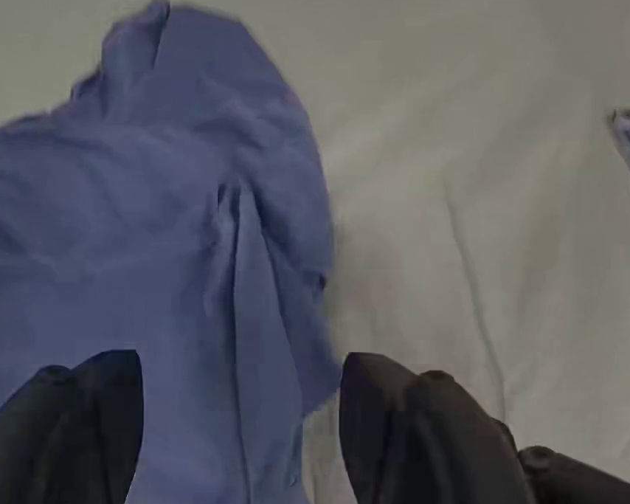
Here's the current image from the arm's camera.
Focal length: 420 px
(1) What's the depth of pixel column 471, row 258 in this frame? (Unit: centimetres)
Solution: 25.1 centimetres
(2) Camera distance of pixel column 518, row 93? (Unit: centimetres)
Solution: 30.9 centimetres
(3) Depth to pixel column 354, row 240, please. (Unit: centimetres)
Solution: 26.0 centimetres
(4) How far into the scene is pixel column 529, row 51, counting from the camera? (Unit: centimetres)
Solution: 33.2 centimetres
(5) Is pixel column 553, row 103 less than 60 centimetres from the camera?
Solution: yes
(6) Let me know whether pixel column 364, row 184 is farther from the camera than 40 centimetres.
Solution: no
